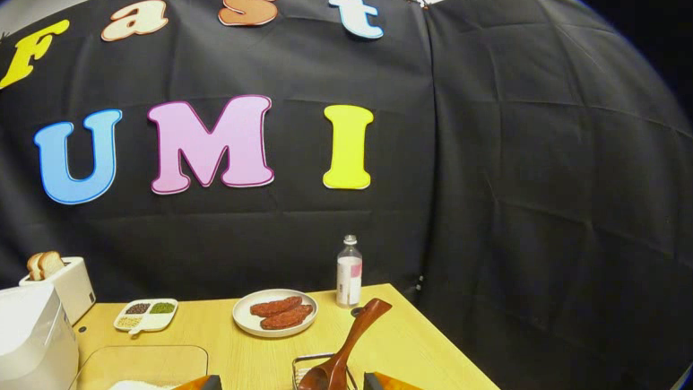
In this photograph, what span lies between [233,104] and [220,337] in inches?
27.63

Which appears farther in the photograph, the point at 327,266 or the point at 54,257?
the point at 327,266

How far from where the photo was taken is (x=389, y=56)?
1.005 m

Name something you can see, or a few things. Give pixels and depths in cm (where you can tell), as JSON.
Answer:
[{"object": "small bottle", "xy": [349, 272], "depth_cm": 64.4}, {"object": "wooden spoon", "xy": [345, 353], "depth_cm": 31.0}, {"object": "rice cooker", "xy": [12, 353]}]

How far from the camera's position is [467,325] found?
2.746 ft

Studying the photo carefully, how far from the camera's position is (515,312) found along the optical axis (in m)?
0.702

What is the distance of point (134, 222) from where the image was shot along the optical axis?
0.650 meters

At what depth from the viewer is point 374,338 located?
51.3cm

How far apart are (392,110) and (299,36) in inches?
17.24

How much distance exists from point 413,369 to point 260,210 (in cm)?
61.9

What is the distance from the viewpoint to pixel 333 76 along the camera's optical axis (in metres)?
0.903

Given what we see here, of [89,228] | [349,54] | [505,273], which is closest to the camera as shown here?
[89,228]

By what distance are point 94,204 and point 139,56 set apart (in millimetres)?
537

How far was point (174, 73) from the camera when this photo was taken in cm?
67.3

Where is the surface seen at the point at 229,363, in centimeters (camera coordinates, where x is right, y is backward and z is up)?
(-20.3, -39.8, -33.8)

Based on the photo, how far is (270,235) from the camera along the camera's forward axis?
0.813 m

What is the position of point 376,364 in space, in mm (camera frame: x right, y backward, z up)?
(67, -425, -331)
